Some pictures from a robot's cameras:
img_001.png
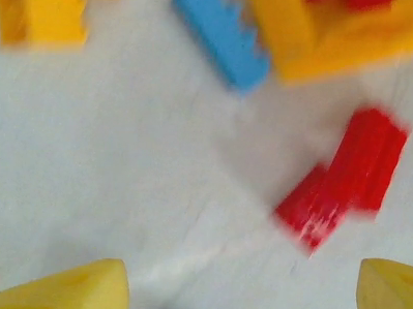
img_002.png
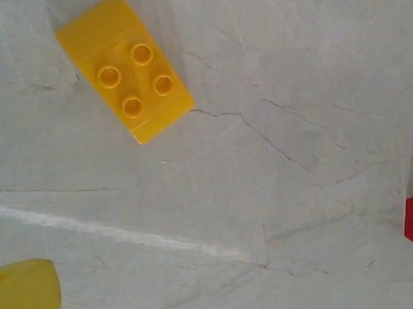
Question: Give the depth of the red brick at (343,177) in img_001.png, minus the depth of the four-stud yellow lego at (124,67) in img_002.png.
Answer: 3 inches

